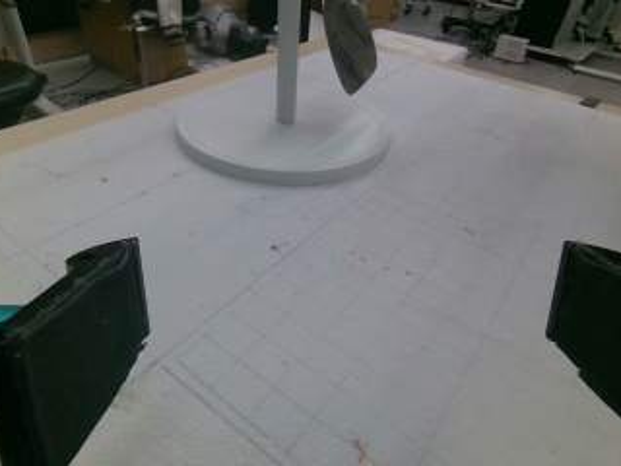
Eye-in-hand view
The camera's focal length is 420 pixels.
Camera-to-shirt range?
Not found.
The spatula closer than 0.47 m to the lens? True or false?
True.
